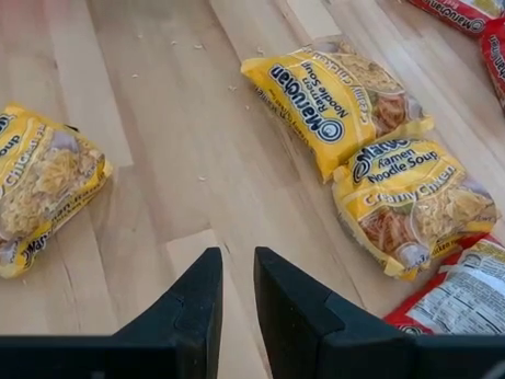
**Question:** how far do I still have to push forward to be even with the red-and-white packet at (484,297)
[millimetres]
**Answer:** approximately 112 millimetres

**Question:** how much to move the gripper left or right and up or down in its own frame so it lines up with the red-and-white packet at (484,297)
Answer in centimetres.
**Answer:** right: 18.3 centimetres; down: 9.4 centimetres

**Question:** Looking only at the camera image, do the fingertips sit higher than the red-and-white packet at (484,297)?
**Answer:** yep

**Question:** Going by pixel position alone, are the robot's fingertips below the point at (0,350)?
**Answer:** nope

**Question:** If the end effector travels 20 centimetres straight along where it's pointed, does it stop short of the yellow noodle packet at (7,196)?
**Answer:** nope

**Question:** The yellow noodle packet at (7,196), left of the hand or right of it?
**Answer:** left

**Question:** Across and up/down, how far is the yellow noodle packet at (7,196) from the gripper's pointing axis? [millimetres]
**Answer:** left: 155 millimetres; down: 31 millimetres

